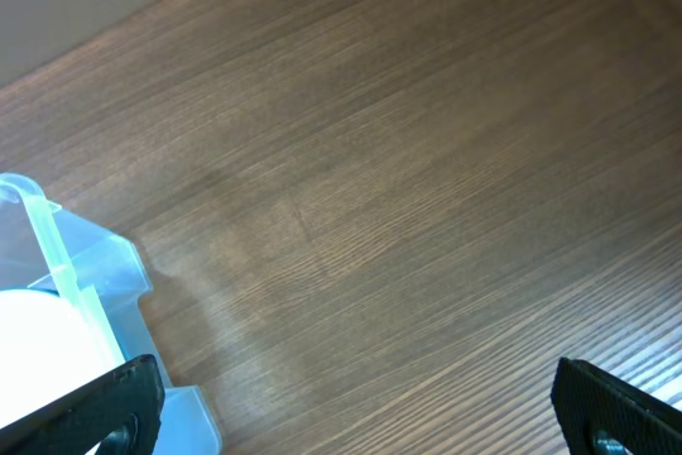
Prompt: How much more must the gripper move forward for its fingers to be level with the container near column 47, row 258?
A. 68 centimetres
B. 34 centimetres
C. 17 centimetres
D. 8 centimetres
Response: C.

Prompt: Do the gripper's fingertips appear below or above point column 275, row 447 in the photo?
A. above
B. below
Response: A.

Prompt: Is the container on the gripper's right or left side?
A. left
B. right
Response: A.

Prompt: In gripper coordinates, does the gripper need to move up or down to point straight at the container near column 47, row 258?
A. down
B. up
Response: A.

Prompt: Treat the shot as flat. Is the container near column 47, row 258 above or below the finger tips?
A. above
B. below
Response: A.

